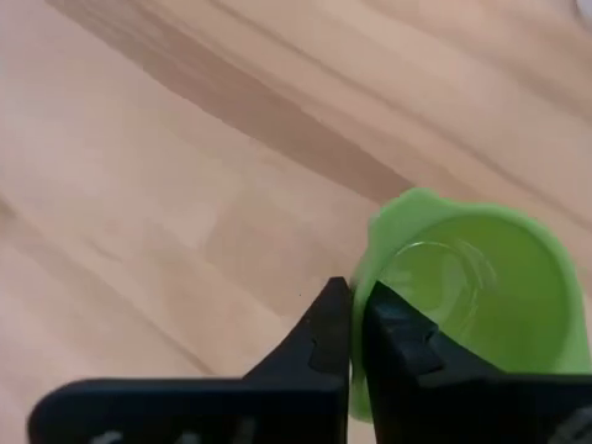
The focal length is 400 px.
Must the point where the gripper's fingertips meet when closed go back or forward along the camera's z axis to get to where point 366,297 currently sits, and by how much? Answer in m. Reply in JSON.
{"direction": "back", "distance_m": 0.019}

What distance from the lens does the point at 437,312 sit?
13.0cm

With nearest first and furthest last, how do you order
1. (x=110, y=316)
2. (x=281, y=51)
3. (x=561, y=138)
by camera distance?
(x=561, y=138)
(x=281, y=51)
(x=110, y=316)

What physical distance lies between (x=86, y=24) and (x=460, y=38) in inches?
7.88

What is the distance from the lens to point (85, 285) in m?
0.230

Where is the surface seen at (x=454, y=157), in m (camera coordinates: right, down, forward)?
(0.075, -0.031, 0.185)

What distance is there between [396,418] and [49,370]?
0.236m

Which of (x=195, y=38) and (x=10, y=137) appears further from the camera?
(x=10, y=137)

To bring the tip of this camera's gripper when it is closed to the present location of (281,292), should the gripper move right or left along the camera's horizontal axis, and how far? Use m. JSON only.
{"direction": "left", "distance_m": 0.024}

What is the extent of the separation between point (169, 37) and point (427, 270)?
0.182m

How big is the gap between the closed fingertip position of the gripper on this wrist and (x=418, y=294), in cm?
3.2

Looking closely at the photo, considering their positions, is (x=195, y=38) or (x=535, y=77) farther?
(x=195, y=38)

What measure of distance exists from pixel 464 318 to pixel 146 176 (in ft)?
0.570

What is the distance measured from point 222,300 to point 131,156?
0.305 ft

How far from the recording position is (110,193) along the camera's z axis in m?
0.226

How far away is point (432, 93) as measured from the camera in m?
0.187

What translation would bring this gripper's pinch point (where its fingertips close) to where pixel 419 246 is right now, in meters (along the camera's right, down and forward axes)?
(0.023, -0.011, 0.019)

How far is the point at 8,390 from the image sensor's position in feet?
0.793

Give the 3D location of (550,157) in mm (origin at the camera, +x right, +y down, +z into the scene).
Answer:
(117, -30, 176)

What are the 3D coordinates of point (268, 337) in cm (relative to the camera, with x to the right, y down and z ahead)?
(-1.4, 5.9, 20.7)

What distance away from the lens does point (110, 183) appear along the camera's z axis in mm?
226

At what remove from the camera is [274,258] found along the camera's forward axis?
0.205 metres

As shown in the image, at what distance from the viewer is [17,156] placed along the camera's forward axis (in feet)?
0.783

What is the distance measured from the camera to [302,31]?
0.201 m

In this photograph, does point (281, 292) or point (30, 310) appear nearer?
point (281, 292)

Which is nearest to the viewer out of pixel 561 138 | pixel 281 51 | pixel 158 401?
pixel 158 401

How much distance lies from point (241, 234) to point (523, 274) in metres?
0.135
